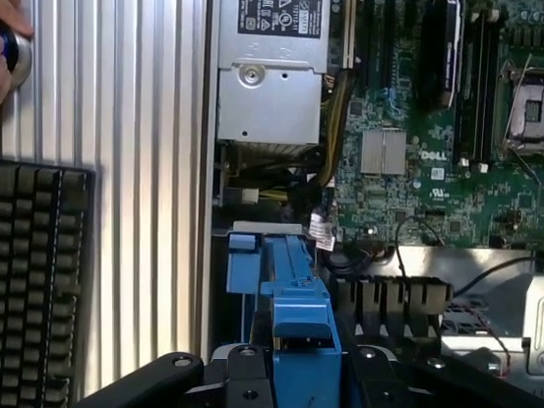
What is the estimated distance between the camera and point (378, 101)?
0.388m

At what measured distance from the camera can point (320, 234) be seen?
1.092ft

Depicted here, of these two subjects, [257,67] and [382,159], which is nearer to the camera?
[257,67]

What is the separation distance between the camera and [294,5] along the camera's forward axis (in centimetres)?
23.4

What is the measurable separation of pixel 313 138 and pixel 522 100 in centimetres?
28.2

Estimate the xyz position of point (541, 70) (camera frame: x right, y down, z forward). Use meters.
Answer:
(0.274, -0.136, 0.391)

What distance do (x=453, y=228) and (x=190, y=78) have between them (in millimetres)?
314

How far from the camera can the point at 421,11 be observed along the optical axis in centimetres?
38.5

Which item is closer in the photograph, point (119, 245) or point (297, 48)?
point (297, 48)

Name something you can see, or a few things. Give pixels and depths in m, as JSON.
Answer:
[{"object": "black keyboard", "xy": [15, 289], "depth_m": 0.370}]

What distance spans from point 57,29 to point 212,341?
1.141 ft

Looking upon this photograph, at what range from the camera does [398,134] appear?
1.253ft

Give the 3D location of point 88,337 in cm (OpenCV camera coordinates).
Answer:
(-19.9, 14.5, 41.4)

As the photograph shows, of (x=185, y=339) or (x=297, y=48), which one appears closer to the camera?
(x=297, y=48)

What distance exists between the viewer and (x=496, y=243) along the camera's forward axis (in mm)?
397

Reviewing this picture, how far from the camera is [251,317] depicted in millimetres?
288

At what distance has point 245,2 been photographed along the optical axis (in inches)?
9.13

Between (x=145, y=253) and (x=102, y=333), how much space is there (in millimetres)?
100
